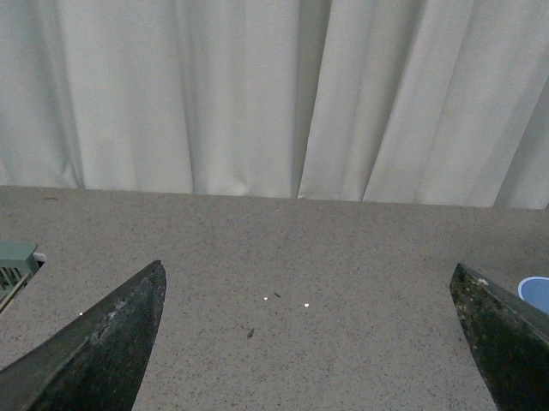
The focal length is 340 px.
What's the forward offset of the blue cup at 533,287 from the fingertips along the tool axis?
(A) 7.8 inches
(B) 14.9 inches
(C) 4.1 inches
A
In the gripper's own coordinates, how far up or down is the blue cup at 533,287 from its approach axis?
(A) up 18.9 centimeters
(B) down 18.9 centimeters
B
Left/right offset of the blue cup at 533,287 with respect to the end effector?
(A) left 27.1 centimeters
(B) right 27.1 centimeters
B
